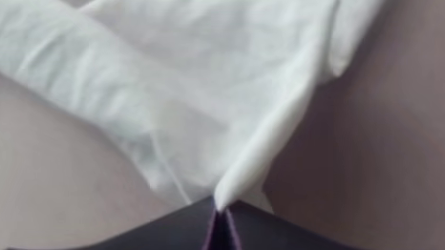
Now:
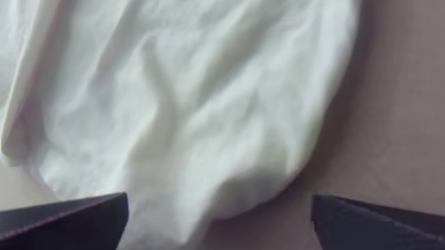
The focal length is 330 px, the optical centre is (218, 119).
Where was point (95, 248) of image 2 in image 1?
on the gripper
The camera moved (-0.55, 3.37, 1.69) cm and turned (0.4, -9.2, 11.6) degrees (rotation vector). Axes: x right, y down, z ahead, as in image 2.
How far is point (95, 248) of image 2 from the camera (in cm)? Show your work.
Same point in image 1: it moves with the camera, so can't triangulate
Depth by eye ≈ 8.4 cm
